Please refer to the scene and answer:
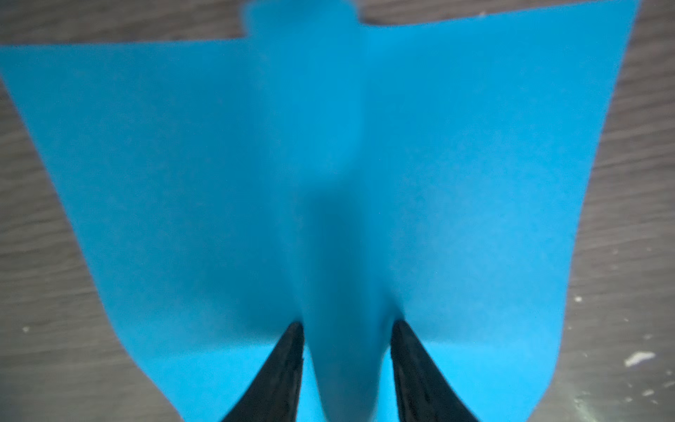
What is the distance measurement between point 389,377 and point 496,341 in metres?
0.044

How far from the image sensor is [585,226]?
7.5 centimetres

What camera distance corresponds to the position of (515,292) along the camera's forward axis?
0.276ft

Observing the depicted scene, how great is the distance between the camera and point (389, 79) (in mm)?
61

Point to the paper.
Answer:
(329, 146)

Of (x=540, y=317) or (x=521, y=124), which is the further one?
(x=540, y=317)

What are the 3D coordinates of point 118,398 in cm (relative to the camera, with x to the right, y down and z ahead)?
(-10.7, 8.7, 11.2)

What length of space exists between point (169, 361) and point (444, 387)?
0.348 ft

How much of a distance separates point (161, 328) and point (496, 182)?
0.422ft

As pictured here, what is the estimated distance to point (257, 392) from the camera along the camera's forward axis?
0.061m

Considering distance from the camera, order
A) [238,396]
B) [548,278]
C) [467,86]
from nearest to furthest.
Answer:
[467,86]
[548,278]
[238,396]

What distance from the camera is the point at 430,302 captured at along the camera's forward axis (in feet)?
0.277

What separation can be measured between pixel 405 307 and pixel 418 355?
0.60 inches

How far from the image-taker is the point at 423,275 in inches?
3.16

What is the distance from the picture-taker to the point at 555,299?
86 millimetres

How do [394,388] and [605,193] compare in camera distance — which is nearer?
[605,193]

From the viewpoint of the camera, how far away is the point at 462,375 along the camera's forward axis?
0.323 feet

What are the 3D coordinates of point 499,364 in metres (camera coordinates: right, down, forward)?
(0.064, 0.063, 0.097)
